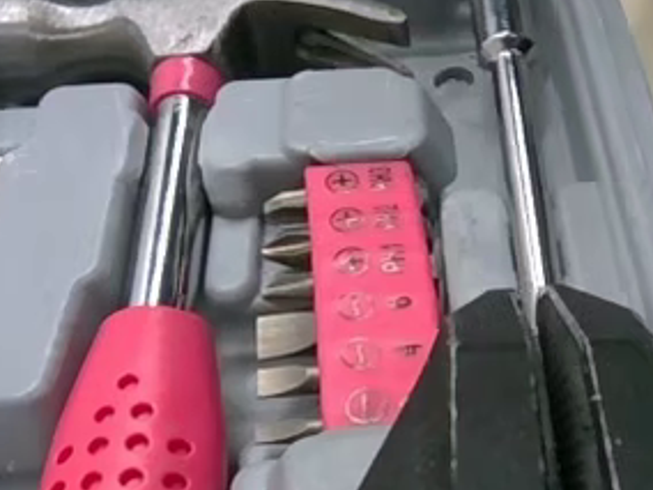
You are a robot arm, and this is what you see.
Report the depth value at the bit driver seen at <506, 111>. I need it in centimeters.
13.7 centimeters or so.

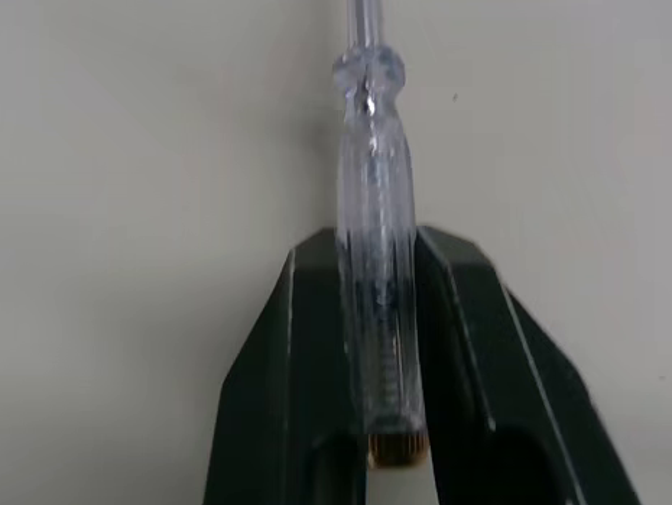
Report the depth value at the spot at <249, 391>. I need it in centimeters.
6.3 centimeters or so.

